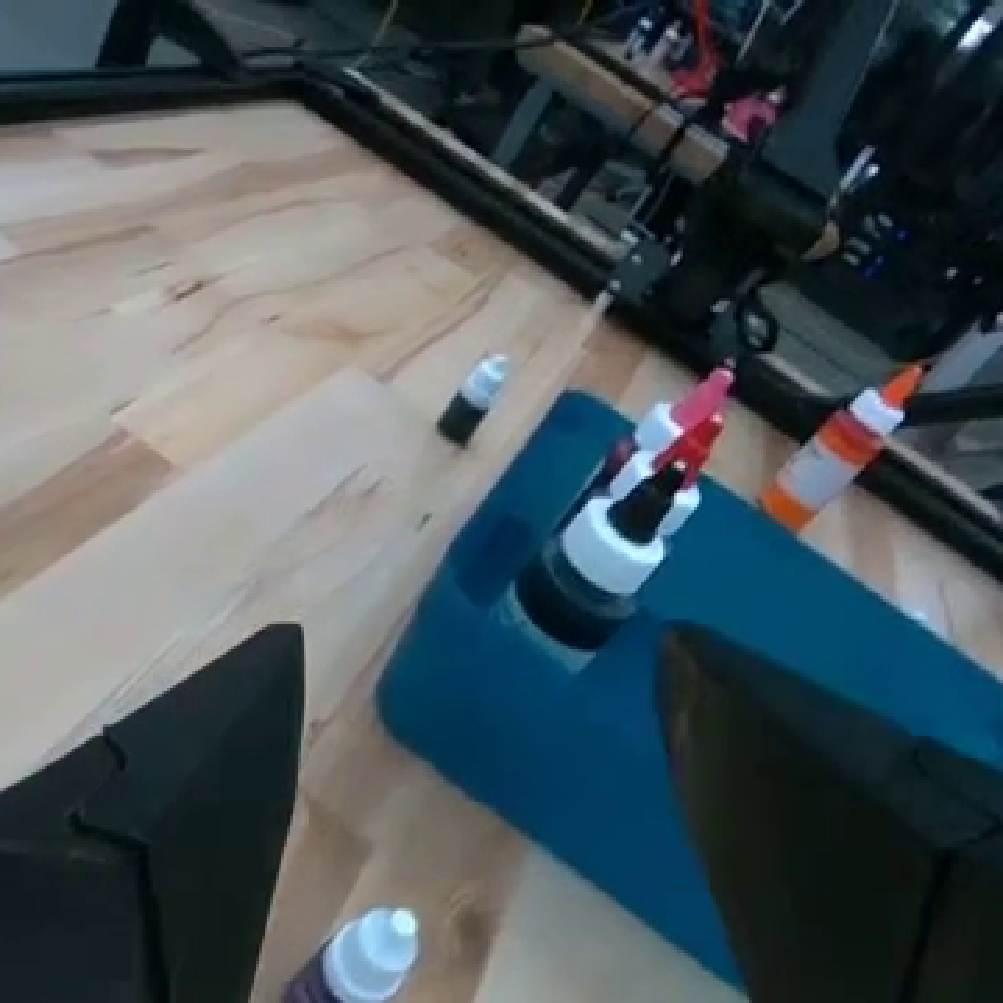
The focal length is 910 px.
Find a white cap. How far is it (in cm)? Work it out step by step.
Location: (371, 957)
Opposite edges: (324, 955), (416, 955)
Size in the image = 416 - 324 = 92 px
Real size ≈ 2.1 cm
Distance = focal length * real size / size in the image = 910 * 2.1 / 92 = 20.8 cm
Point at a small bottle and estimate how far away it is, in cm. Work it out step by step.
Location: (463, 413)
Opposite edges: (447, 439), (503, 355)
Size in the image = sqrt((503 - 447)^2 + (439 - 355)^2) = 101 px
Real size ≈ 5.0 cm
Distance = focal length * real size / size in the image = 910 * 5.0 / 101 = 45.0 cm
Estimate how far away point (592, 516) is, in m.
0.262
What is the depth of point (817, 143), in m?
0.651
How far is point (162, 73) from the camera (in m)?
0.611
